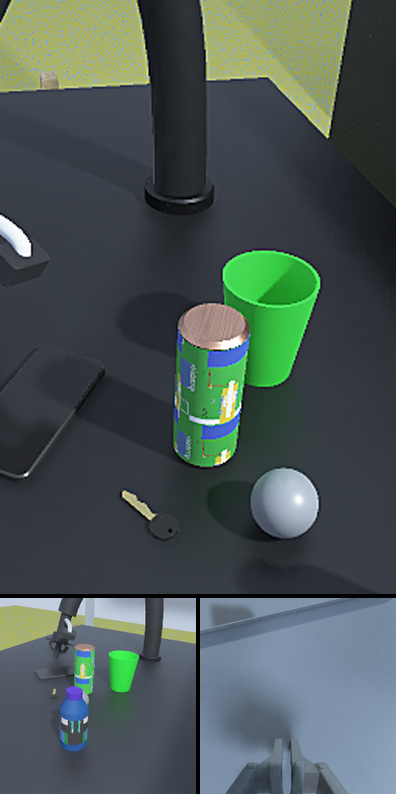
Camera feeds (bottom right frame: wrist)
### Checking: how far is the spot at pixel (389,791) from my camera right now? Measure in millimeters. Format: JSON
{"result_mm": 238}

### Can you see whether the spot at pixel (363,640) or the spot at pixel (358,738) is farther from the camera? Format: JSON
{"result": "spot at pixel (358,738)"}

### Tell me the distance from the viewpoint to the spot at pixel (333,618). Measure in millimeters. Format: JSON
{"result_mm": 111}

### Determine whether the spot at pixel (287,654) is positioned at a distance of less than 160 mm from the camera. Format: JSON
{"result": true}

